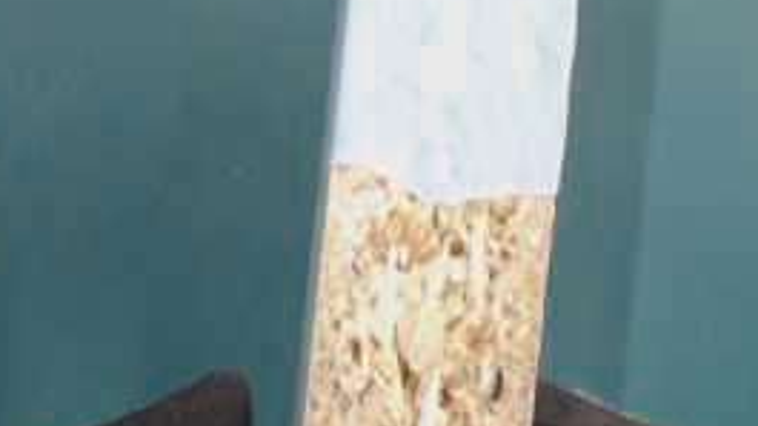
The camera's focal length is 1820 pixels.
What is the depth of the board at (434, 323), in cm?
12.6
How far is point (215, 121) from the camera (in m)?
0.160
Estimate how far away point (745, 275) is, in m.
0.163
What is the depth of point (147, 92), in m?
0.159
